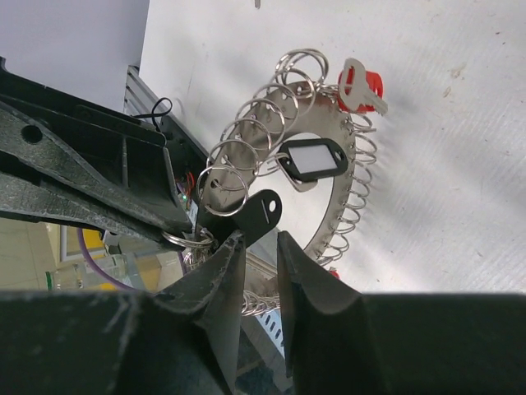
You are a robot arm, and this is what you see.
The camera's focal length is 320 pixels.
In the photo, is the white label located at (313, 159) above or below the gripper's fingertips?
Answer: above
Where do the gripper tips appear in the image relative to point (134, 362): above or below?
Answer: above
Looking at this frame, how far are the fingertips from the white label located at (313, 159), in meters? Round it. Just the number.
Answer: 0.06
